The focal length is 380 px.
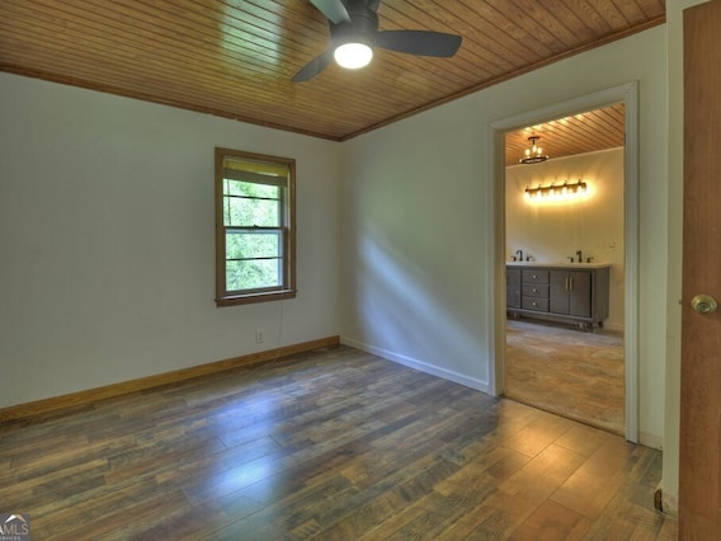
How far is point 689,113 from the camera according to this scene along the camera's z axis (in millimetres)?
1514

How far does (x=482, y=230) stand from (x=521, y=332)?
9.30ft

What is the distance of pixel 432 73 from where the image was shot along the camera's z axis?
9.36 feet

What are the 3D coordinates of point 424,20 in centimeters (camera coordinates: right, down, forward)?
(37, -143, 221)

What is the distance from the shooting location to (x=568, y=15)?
2.19m

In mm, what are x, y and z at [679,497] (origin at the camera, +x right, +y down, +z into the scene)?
(1301, 924, 1578)

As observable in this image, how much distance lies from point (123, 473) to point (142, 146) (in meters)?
2.53

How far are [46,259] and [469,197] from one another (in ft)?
11.0

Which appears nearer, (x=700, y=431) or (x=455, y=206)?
(x=700, y=431)

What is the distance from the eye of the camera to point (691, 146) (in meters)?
1.51

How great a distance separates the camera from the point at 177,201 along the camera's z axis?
347cm

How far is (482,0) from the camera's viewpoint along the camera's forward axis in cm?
204

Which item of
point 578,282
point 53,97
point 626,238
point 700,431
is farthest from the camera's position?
point 578,282

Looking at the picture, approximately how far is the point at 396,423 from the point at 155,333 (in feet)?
7.40

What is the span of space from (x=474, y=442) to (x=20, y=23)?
3635 mm

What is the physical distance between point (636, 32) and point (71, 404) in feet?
15.3

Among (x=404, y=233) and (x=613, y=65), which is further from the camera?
(x=404, y=233)

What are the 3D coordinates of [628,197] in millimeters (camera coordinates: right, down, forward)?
(1637, -444, 2358)

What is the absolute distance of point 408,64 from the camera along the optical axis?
2695mm

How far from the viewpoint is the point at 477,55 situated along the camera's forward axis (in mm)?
2603

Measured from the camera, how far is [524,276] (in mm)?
5960

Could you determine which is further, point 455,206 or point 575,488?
point 455,206

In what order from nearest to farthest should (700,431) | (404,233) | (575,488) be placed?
(700,431), (575,488), (404,233)
